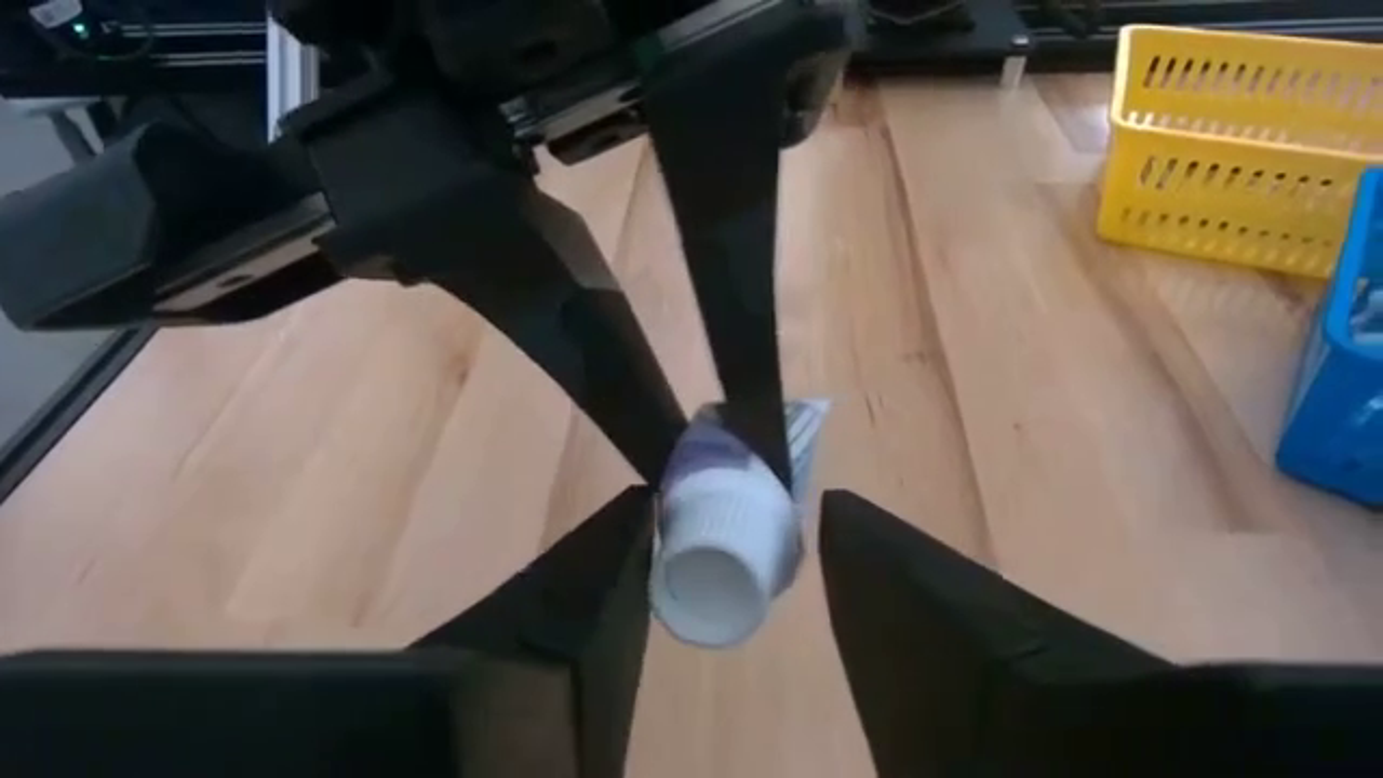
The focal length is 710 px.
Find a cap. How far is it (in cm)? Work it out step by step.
Pixel: (727, 558)
Edge pixels: (712, 648), (741, 475)
Size in the image = sqrt((741 - 712)**2 + (648 - 475)**2) = 175 px
True size ~ 2.3 cm
Distance from the camera = focal length * true size / size in the image = 710 * 2.3 / 175 = 9.3 cm
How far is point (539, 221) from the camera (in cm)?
10.9
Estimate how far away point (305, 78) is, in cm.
40.7
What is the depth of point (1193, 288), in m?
0.285
